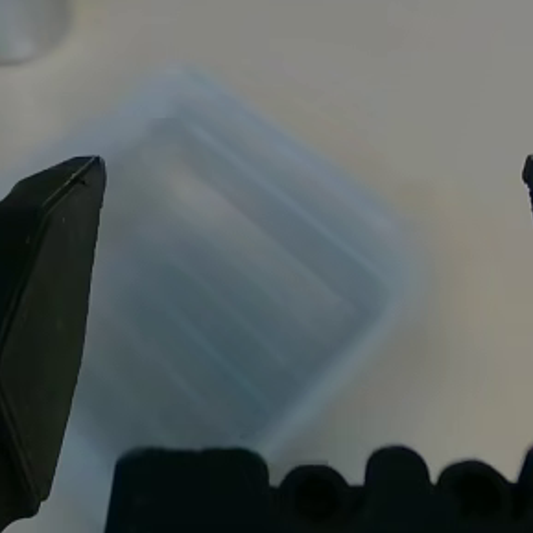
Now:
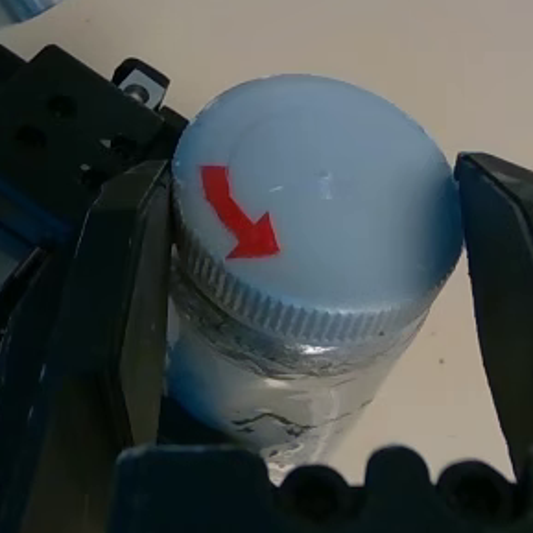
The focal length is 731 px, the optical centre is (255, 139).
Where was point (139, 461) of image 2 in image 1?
on the gripper
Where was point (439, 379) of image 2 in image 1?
[389, 56]
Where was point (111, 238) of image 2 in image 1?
on the gripper
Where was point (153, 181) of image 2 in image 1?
on the gripper
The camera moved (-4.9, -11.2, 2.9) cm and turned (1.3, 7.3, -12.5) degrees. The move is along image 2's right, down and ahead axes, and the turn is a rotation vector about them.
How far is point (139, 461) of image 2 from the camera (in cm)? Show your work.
Same point in image 1: it moves with the camera, so can't triangulate
Depth by eye ≈ 6.2 cm
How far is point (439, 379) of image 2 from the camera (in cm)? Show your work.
Same point in image 1: (389, 56)
Lens distortion: small
With the camera's turn undone = (389, 56) rotated by (-1.3, -7.3, 12.5) degrees = (308, 94)
Parallax in y = 94 - 379 = -285 px
Pixels from centre = 94 - 139 = -45 px
Depth = (focal length × move down - pixels from centre × move ahead) / parallax = (731 × (-11.2) - (-45) × 2.9) / (-285) = (-8187.2 - (-130.5)) / (-285) = -8056.7 / (-285) = 28.3 cm
